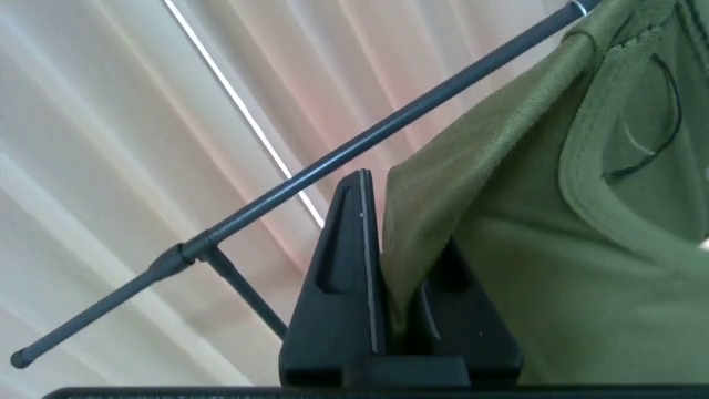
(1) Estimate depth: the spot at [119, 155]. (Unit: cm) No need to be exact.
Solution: Roughly 64 centimeters from the viewpoint.
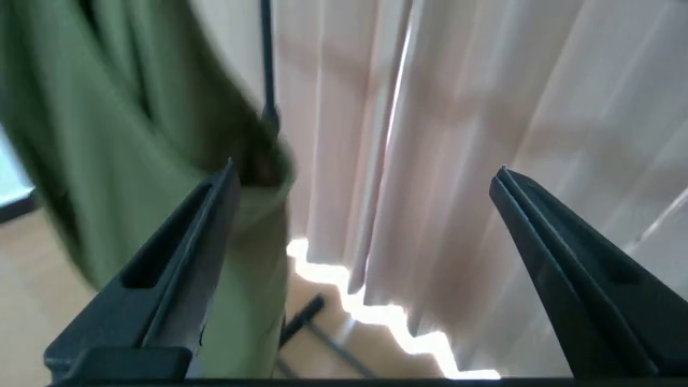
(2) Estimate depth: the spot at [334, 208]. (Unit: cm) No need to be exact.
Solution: Roughly 99 centimeters from the viewpoint.
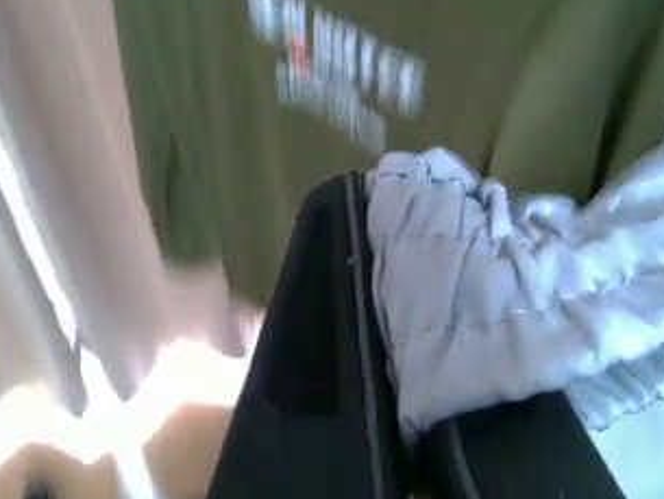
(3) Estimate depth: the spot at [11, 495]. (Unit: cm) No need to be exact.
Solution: Roughly 101 centimeters from the viewpoint.
